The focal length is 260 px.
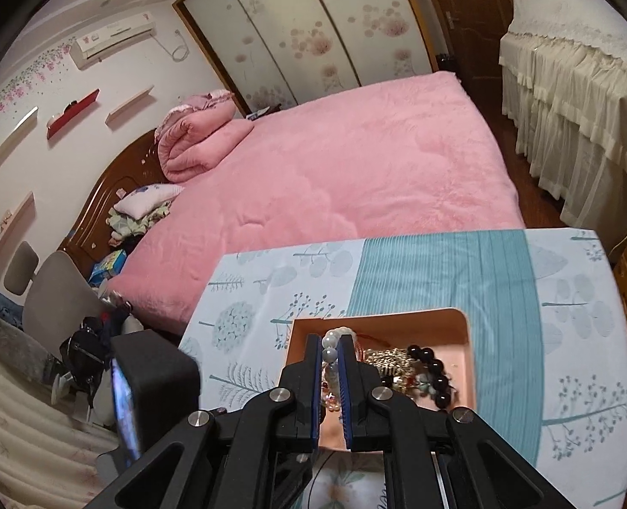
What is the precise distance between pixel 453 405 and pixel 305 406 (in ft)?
0.638

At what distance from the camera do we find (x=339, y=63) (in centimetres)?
198.6

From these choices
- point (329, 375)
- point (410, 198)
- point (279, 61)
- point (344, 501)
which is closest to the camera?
point (329, 375)

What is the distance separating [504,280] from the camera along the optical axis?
242mm

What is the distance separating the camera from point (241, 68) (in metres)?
2.223

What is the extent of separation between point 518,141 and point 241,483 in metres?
1.933

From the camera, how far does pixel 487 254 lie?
0.274 meters

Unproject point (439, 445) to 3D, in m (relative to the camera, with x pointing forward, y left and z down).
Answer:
(0.056, -0.038, 0.057)

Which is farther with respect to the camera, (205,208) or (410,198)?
(205,208)

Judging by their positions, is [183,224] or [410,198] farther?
[183,224]

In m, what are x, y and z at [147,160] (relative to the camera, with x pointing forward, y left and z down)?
(1.611, 1.255, -0.744)

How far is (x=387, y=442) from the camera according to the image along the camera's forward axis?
0.060 m

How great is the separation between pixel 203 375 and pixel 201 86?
2.759 m

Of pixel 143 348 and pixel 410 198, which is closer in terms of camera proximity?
pixel 143 348

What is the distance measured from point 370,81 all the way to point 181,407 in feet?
8.805

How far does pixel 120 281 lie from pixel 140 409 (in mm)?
1357

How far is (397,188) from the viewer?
62.9 cm

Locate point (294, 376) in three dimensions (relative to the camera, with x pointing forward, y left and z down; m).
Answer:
(0.089, 0.007, 0.045)

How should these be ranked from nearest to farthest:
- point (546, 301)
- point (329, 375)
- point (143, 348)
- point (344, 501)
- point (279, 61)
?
point (143, 348)
point (329, 375)
point (344, 501)
point (546, 301)
point (279, 61)

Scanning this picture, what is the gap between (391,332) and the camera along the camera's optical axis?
25.0cm

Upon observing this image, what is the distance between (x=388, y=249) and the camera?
0.346 meters

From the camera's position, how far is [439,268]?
294 millimetres

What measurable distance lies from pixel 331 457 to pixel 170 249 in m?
1.061
